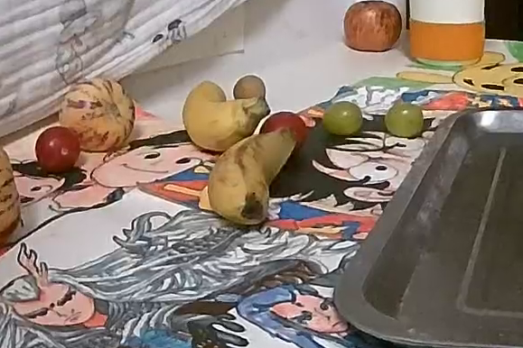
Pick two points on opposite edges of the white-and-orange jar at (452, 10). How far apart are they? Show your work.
Real size ≈ 7.7 cm
Endpoints: (408, 10), (484, 10)
Size in the image = 484 − 408 = 76 px
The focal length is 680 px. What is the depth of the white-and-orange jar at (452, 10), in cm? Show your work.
Depth = focal length × real size / size in the image = 680 × 7.7 / 76 = 68.9 cm
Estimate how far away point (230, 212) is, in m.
0.310
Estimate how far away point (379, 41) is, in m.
0.738
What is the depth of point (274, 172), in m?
0.377
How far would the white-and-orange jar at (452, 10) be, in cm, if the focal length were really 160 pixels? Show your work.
Depth = focal length × real size / size in the image = 160 × 7.7 / 76 = 16.2 cm
